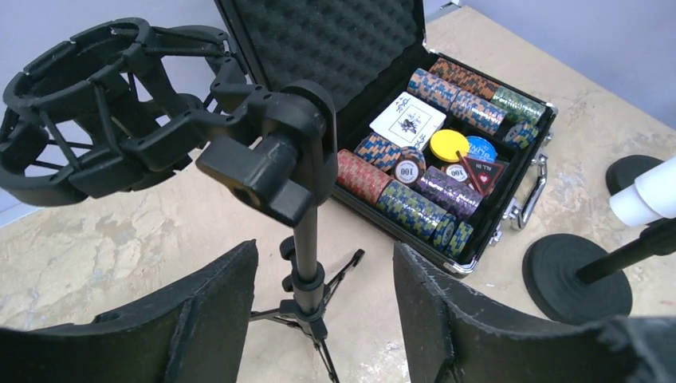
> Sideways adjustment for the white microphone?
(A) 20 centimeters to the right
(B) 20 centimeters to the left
A
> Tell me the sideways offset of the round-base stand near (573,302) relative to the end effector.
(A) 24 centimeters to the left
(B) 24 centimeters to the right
B
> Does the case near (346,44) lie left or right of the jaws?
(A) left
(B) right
B
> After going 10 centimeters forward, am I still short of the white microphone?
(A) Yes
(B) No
B
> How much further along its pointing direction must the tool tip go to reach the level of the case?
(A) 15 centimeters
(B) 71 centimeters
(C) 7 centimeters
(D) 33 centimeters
D
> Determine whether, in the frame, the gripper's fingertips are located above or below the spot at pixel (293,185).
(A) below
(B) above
A
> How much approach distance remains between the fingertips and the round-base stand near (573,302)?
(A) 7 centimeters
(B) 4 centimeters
A
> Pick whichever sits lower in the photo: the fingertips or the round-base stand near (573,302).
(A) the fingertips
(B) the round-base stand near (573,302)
B
